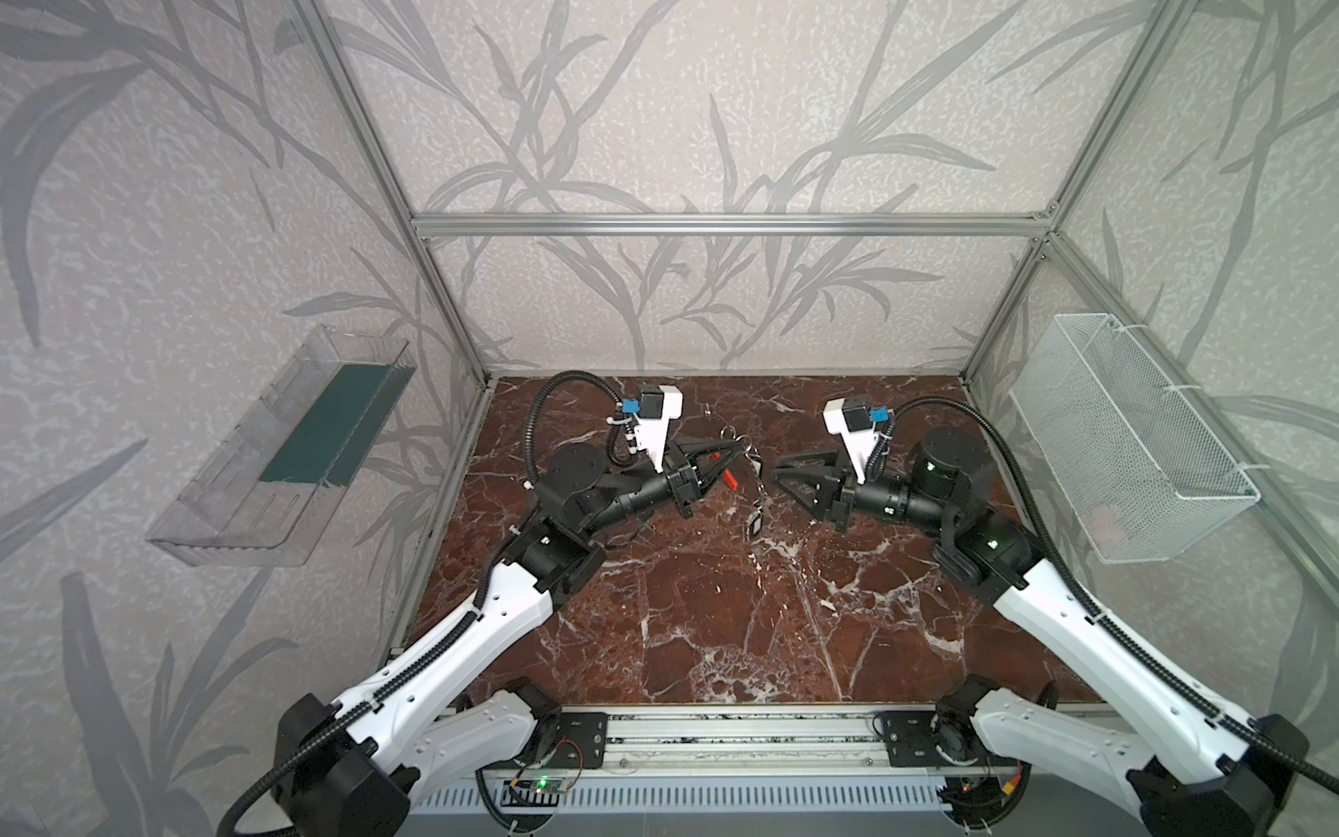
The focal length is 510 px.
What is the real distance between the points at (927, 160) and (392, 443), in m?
1.096
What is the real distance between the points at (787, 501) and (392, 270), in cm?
86.4
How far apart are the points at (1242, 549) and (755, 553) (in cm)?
66.6
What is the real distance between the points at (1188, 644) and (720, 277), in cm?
97.0
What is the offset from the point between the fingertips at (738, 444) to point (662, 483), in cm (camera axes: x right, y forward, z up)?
-8.8, -4.6, -4.1
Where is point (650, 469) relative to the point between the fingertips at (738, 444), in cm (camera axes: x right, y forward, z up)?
-10.2, -4.2, -2.5
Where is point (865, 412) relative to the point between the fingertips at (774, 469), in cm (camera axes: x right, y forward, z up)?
8.5, -8.7, 6.9
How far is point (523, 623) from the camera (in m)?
0.501
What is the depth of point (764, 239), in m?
1.023
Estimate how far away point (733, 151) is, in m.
0.892
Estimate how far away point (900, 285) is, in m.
1.113
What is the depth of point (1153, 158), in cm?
78.0
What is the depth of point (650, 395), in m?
0.550
